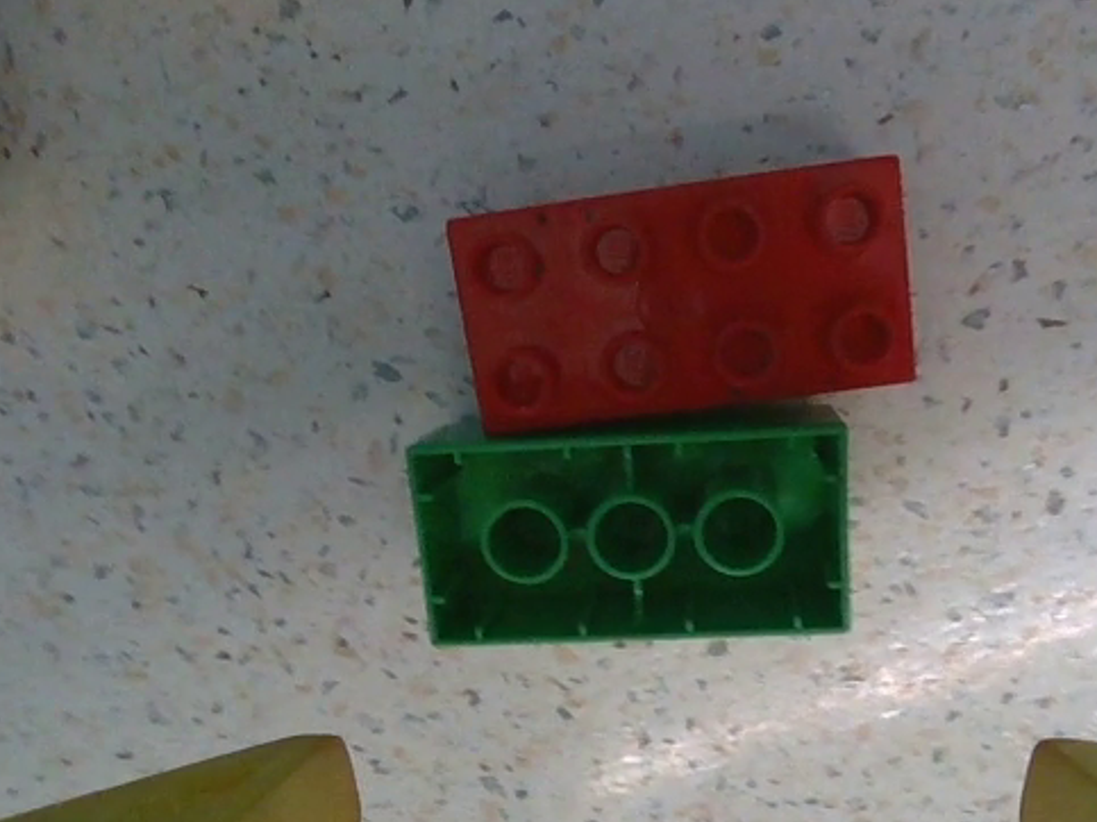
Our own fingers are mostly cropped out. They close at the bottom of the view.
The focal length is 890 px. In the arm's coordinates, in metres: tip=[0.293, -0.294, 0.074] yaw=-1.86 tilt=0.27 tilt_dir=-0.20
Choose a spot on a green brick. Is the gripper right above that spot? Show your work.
Green brick: pixel (630, 534)
Going straight down, the gripper lands at: (693, 633)
Gap right in the image ≈ -0.009 m
Gap up in the image ≈ 0.014 m
Image right, in the arm's axes = (cos(yaw), sin(yaw)) = (cos(-1.86), sin(-1.86)) = (-0.285, -0.958)
Image up, in the arm's axes = (-sin(yaw), cos(yaw)) = (0.958, -0.285)
Move = gap right × image right + gap up × image up = -0.009 × (-0.285, -0.958) + 0.014 × (0.958, -0.285) = (0.016, 0.005) m
New position = tip + move = (0.293, -0.294) + (0.016, 0.005) = (0.309, -0.289) m
Distance to move = √(0.016² + 0.005²) = 0.017 m
Lined up (within 0.02 m)? 0.017 < 0.02, so yes
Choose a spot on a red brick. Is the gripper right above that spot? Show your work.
Red brick: pixel (684, 294)
Going straight down, the gripper lands at: (693, 633)
Gap right in the image ≈ -0.001 m
Gap up in the image ≈ 0.050 m
Image right, in the arm's axes = (cos(yaw), sin(yaw)) = (cos(-1.86), sin(-1.86)) = (-0.285, -0.958)
Image up, in the arm's axes = (-sin(yaw), cos(yaw)) = (0.958, -0.285)
Move = gap right × image right + gap up × image up = -0.001 × (-0.285, -0.958) + 0.050 × (0.958, -0.285) = (0.048, -0.013) m
New position = tip + move = (0.293, -0.294) + (0.048, -0.013) = (0.341, -0.307) m
Distance to move = √(0.048² + (-0.013)²) = 0.050 m
Lined up (within 0.02 m)? 0.050 ≥ 0.02, so no
